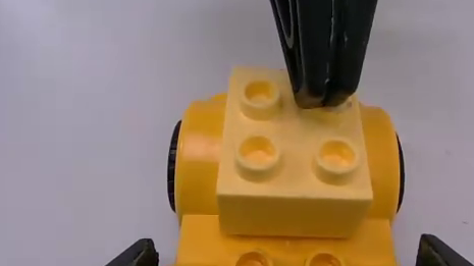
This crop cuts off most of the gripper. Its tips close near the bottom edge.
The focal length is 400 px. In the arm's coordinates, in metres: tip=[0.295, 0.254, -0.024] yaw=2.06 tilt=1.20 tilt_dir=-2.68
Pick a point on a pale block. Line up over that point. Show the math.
Pale block: pixel (294, 208)
Where the gripper would land: (288, 260)
Offset right in the image: about 0.000 m
Offset up in the image: about 0.004 m
Image right, in the arm's axes = (cos(yaw), sin(yaw)) = (cos(2.06), sin(2.06)) = (-0.470, 0.883)
Image up, in the arm's axes = (-sin(yaw), cos(yaw)) = (-0.883, -0.470)
Move = offset right * image right + offset up * image up = 0.000 * (-0.470, 0.883) + 0.004 * (-0.883, -0.470) = (-0.004, -0.002) m
Goal = tip + move = (0.295, 0.254) + (-0.004, -0.002) = (0.291, 0.252) m
Length of the move = sqrt((-0.004)^2 + (-0.002)^2) = 0.004 m
Lined up to begin with (within 0.02 m)? 0.004 < 0.02, so yes
